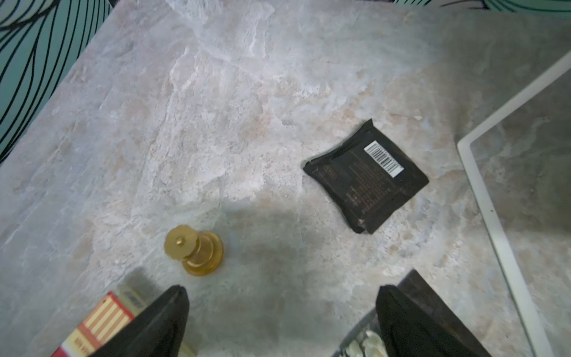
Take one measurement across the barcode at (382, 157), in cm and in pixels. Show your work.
True span: about 3.6 cm
Endpoints: (369, 144), (398, 173)
Apparent span = sqrt((398 - 369)^2 + (173 - 144)^2) = 41 px
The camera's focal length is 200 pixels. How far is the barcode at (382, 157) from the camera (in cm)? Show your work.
Depth = focal length * true span / apparent span = 200 * 3.6 / 41 = 17.6 cm
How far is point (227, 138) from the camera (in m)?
0.198
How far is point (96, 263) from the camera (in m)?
0.151
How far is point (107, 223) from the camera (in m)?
0.164
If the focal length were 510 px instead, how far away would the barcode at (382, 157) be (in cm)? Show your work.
Depth = focal length * true span / apparent span = 510 * 3.6 / 41 = 44.8 cm
